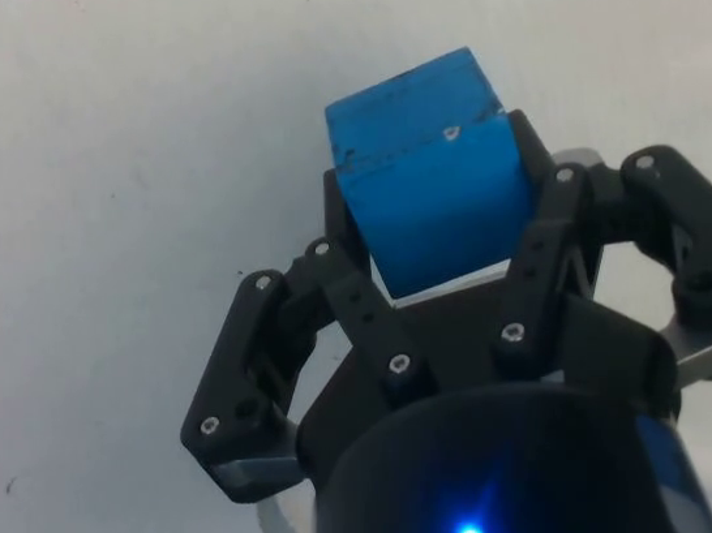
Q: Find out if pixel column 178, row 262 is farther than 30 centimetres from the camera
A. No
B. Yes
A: B
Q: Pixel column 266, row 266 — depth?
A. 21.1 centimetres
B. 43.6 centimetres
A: B
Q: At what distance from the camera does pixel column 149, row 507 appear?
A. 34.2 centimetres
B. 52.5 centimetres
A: B
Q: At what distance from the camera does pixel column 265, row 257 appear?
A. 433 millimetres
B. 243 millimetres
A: A
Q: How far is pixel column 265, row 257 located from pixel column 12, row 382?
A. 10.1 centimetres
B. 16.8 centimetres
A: B
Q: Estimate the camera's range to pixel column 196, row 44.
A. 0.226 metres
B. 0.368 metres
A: B
